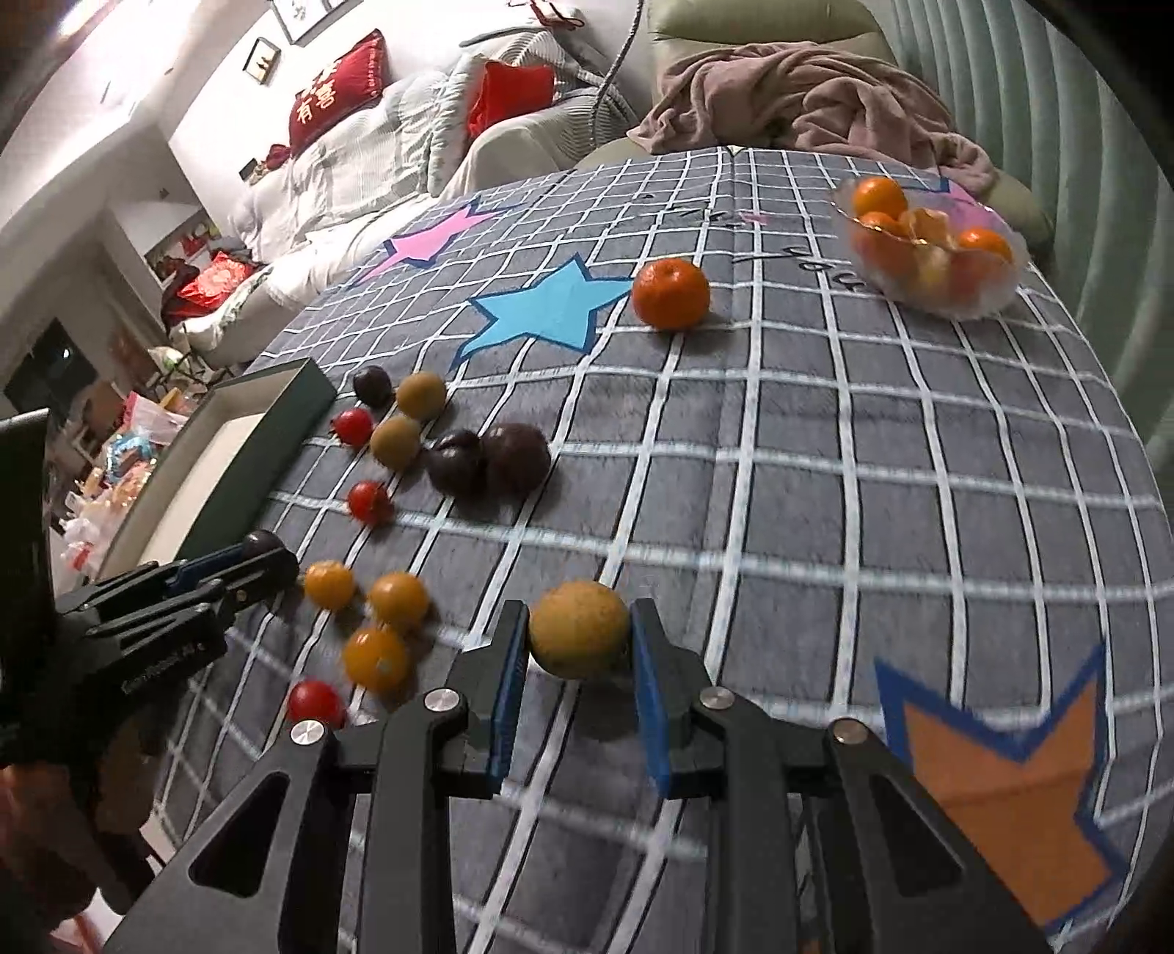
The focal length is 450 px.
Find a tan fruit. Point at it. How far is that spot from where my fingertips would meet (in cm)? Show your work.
Where the fingertips would meet: pixel (579, 626), depth ≈ 12.9 cm
Tan fruit: pixel (580, 628), depth ≈ 10.6 cm
Forward = object depth - fingertip depth = 10.6 - 12.9 = -2.3 cm
Right of the fingertips ≈ 0.0 cm
Down from the fingertips ≈ -0.6 cm
Straight-line distance = √(forward² + right² + down²) = √((-2.3)² + 0.0² + (-0.6)²) = 2.4 cm
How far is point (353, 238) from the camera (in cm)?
113.8
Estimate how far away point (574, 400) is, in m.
0.20
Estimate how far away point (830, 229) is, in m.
0.24
